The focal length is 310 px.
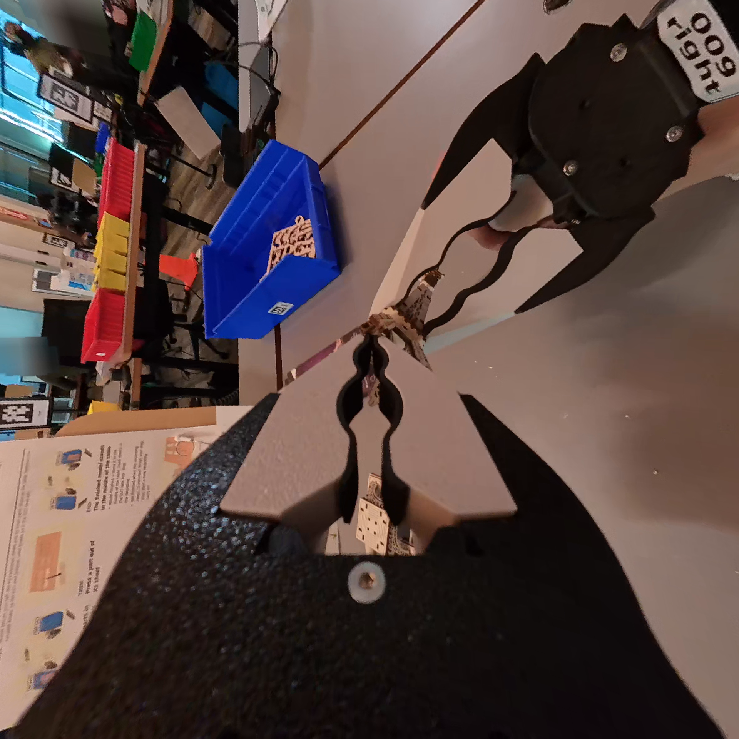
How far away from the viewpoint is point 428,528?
6.9 cm

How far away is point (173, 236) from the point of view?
154.67 inches

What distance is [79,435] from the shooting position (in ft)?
1.290

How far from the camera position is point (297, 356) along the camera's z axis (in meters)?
0.547

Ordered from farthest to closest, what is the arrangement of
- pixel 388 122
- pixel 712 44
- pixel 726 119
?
pixel 388 122 > pixel 726 119 > pixel 712 44

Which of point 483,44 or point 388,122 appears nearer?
point 483,44

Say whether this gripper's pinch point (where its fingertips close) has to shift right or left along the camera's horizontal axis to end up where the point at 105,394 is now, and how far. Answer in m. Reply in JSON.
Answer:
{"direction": "left", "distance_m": 1.603}

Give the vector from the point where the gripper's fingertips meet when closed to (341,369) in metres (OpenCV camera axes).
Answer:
(-0.010, 0.014, -0.044)

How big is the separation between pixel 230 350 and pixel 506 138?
260.0 centimetres

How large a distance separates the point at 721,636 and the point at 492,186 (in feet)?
1.006

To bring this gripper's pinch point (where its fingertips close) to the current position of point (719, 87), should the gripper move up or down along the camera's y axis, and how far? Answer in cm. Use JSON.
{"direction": "up", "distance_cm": 8.9}

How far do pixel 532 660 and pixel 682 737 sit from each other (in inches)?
0.70

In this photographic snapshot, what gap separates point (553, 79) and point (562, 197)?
4.5 centimetres

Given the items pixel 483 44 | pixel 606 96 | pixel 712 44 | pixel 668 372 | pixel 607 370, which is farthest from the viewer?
pixel 483 44

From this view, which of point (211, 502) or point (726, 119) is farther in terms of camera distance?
point (726, 119)

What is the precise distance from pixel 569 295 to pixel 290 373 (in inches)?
15.98

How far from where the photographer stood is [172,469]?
417mm

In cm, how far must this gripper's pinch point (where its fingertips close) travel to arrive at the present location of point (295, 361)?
41.7

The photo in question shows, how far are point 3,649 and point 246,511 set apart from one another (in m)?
0.520

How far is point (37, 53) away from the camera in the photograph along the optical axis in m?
3.196

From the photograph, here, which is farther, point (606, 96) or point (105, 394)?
point (105, 394)

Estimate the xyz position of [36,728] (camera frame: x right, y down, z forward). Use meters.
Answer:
(-0.042, 0.046, 0.040)

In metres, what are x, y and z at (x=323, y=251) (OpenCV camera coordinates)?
(-0.066, -0.169, 0.443)

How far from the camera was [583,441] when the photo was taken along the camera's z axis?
254 millimetres

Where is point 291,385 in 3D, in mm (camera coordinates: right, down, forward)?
(-26, 5, 102)

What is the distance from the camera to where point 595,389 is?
252mm

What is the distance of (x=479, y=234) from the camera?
0.651ft
